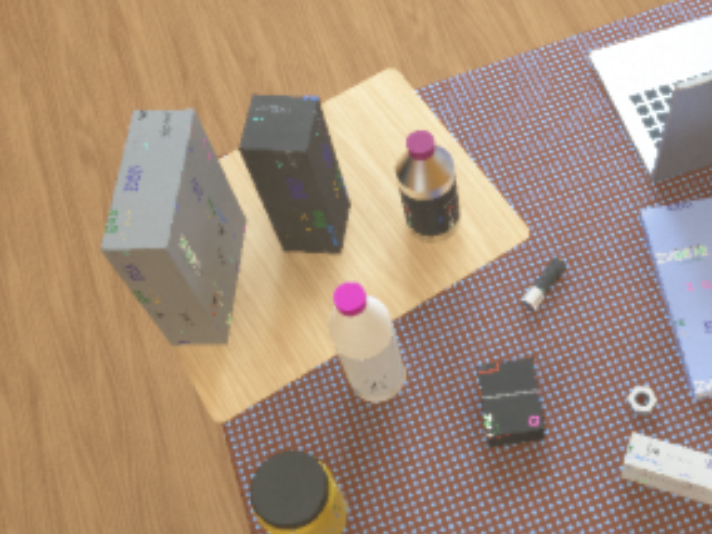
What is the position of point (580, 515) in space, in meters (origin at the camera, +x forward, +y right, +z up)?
(0.973, 0.222, -0.246)

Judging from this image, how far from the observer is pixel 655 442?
0.950 metres

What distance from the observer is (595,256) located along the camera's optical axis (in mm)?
1112

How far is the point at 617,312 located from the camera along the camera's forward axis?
1074 millimetres

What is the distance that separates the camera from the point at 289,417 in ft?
3.532

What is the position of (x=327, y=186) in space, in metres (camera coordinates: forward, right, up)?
(1.081, -0.029, 0.085)

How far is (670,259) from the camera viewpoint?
1.075 metres

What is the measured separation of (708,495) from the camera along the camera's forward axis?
93.4 cm

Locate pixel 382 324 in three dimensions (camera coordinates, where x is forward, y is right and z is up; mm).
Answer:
(958, 26, -55)

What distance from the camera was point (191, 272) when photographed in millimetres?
1019

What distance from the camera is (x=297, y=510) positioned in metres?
0.923

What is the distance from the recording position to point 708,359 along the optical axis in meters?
1.010
